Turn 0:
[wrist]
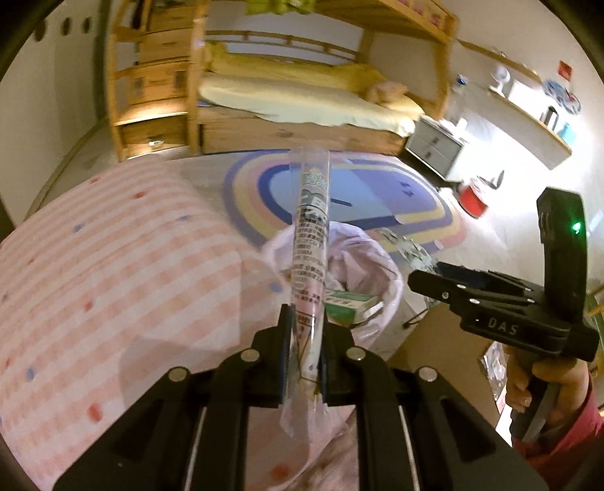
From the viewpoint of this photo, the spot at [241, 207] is 896 mm away.
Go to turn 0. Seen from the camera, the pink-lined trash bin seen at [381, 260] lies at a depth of 465 mm.
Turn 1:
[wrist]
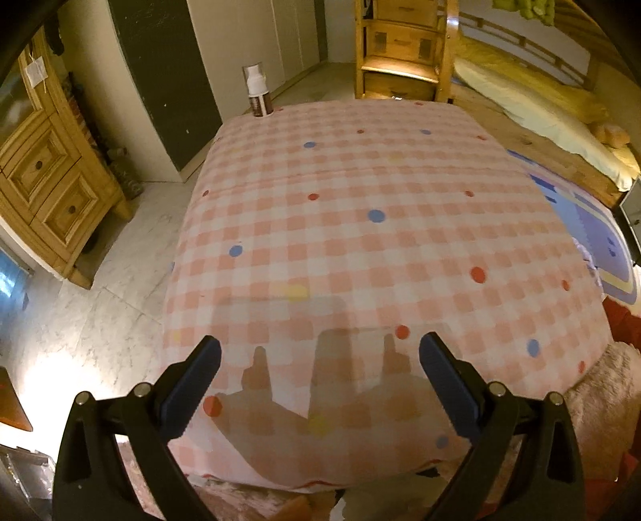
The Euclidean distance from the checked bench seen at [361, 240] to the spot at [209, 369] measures 142 mm.
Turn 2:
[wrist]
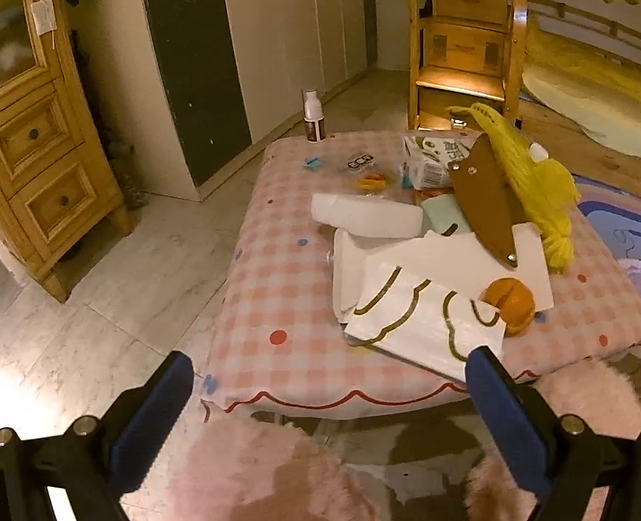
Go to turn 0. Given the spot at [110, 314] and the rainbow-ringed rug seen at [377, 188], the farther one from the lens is the rainbow-ringed rug seen at [377, 188].
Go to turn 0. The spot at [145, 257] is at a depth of 187 mm.
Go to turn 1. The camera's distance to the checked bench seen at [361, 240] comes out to 190 mm.
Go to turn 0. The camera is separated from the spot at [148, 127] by 943 mm.
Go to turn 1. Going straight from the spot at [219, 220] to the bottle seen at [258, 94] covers 224 mm.
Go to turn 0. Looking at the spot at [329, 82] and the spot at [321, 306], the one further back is the spot at [329, 82].
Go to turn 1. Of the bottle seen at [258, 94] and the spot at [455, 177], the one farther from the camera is the bottle seen at [258, 94].
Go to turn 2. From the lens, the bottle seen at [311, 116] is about 520 mm away.
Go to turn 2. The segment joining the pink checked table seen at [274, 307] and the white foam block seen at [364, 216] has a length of 116 mm.
